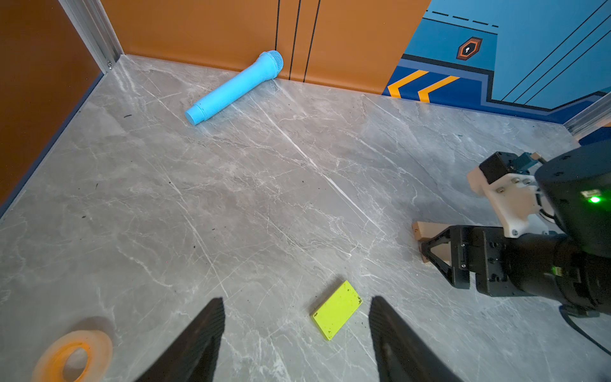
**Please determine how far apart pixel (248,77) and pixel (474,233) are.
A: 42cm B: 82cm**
A: 42cm

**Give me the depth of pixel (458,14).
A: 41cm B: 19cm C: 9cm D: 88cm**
A: 41cm

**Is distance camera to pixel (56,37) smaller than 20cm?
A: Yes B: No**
B: No

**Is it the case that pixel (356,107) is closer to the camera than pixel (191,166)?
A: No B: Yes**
A: No

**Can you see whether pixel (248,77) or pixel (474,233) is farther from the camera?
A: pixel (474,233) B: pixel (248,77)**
B: pixel (248,77)

